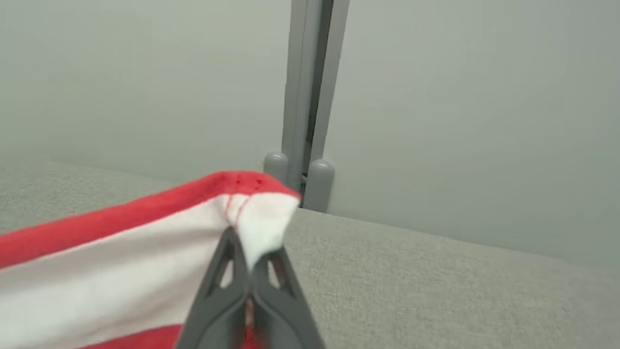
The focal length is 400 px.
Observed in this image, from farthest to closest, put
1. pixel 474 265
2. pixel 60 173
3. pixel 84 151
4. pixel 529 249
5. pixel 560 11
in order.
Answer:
pixel 84 151
pixel 529 249
pixel 560 11
pixel 60 173
pixel 474 265

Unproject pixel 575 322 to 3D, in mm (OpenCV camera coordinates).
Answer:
(171, 96, 265)

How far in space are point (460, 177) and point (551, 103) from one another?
0.445 ft

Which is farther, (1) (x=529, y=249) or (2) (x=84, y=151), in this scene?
(2) (x=84, y=151)

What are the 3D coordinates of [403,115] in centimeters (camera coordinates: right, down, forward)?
(12.0, -7.5, 54.2)

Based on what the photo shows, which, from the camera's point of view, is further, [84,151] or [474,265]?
[84,151]

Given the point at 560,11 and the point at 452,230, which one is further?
the point at 452,230

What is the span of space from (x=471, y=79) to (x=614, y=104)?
15.4 cm

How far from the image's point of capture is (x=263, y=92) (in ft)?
1.83

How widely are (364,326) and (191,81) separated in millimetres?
453

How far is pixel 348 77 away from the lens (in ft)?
1.74

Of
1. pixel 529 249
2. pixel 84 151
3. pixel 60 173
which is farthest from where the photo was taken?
pixel 84 151

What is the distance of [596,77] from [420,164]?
20.7 cm

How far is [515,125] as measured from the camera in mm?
519

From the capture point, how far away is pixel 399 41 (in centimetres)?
49.3

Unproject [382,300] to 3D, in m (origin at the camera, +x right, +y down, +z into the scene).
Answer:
(0.047, 0.081, 0.256)

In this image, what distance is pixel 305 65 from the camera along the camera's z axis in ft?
1.75

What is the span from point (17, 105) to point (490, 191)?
800 millimetres

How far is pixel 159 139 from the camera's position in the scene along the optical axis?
63.7 centimetres

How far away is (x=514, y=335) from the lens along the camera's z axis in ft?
0.81

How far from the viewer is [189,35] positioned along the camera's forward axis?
0.53 meters

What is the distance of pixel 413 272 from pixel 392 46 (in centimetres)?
30.7

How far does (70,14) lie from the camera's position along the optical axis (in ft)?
1.79
